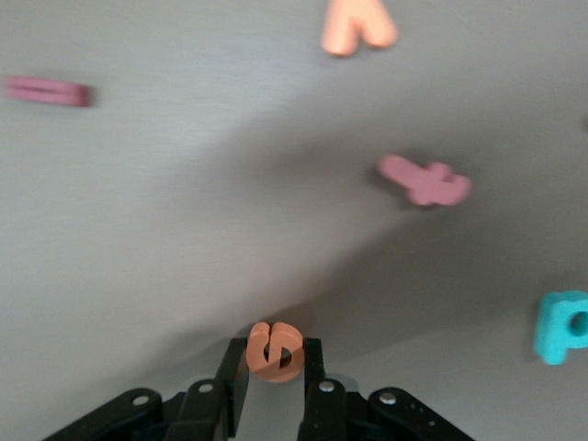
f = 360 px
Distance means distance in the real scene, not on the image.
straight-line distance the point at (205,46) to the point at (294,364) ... 13.0 centimetres
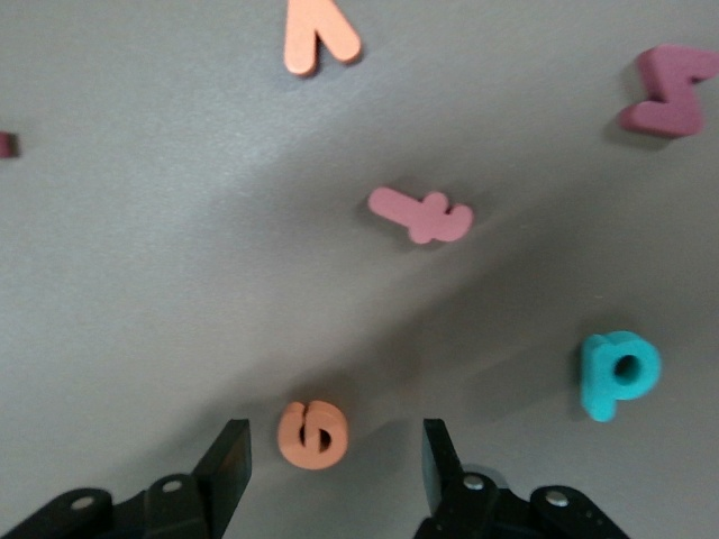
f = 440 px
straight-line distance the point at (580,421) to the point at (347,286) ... 10.4 centimetres
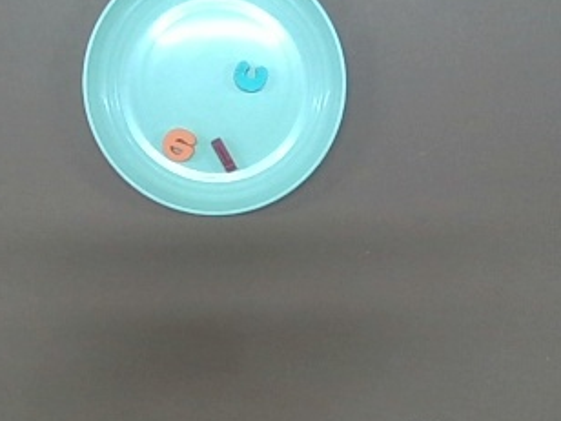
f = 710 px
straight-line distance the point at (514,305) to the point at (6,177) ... 42.5 centimetres
